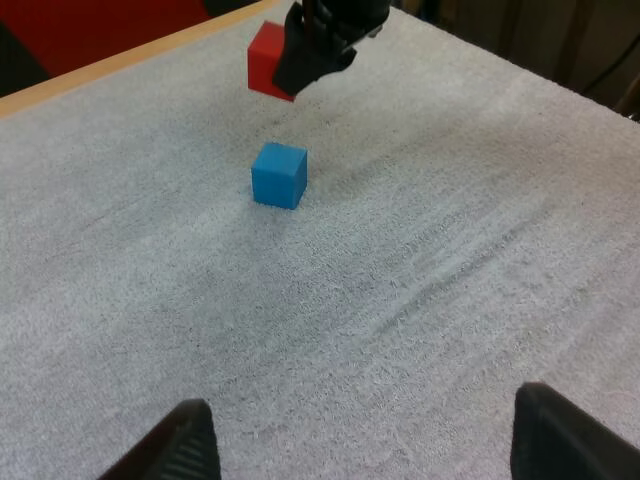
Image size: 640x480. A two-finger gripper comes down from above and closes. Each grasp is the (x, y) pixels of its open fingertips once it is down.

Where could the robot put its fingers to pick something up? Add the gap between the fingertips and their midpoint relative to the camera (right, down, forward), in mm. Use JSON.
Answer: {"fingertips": [[249, 177], [313, 190]], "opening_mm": 61, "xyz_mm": [-46, -61, 551]}

